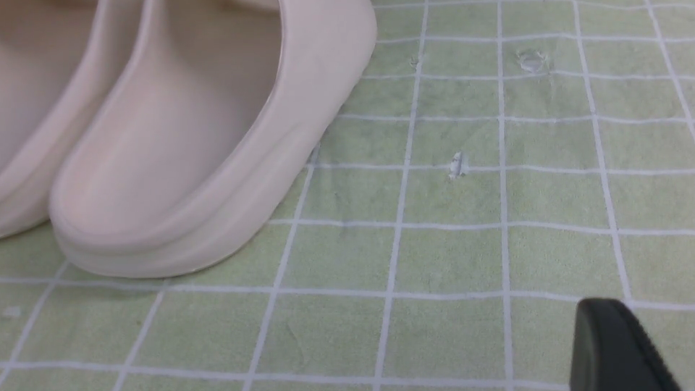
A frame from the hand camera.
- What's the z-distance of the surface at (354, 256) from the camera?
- 29 centimetres
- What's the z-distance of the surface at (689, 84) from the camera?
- 33 centimetres
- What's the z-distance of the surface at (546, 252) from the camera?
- 27 centimetres
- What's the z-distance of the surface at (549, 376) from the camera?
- 23 centimetres
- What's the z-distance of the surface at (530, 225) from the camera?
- 28 centimetres
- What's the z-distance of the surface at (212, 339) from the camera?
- 27 centimetres
